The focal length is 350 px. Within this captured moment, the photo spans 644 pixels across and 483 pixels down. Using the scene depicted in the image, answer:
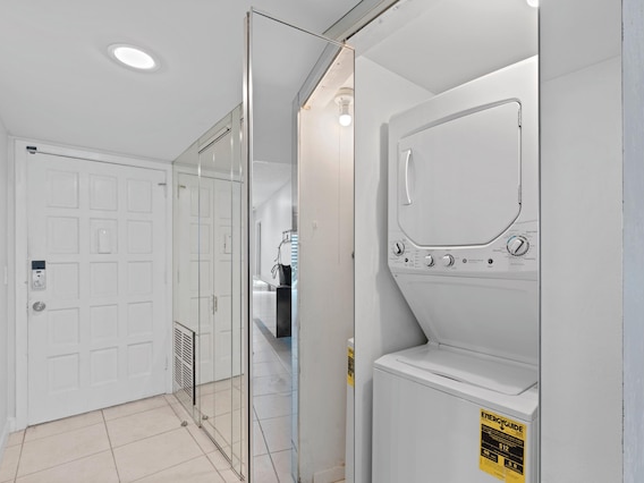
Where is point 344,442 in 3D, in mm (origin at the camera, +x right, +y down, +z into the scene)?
(102, 910, 1597)

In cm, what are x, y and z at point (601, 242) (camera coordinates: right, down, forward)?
(62, 0, 76)

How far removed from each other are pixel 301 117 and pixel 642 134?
125 cm

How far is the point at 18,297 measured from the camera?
2.88 m

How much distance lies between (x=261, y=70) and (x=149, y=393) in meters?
3.26

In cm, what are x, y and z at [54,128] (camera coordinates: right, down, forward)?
(-195, -83, 267)

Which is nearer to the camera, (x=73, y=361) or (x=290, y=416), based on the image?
(x=290, y=416)

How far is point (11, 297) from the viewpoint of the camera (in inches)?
111

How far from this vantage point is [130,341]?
334 cm

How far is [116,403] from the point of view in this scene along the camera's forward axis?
3263 mm

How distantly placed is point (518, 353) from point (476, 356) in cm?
17

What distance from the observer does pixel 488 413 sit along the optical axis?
107 cm

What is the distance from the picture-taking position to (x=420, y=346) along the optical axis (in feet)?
5.42

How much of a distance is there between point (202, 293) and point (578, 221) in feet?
8.84

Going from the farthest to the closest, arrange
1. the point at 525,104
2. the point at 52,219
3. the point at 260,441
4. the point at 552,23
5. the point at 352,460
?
the point at 52,219
the point at 352,460
the point at 260,441
the point at 525,104
the point at 552,23

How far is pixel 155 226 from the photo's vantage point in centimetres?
347

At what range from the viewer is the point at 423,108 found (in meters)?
1.41

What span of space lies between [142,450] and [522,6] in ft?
10.7

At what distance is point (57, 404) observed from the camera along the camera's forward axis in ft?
9.92

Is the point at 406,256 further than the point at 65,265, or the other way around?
the point at 65,265

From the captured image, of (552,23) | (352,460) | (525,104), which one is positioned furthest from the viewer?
(352,460)

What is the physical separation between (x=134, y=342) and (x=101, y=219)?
1167 mm
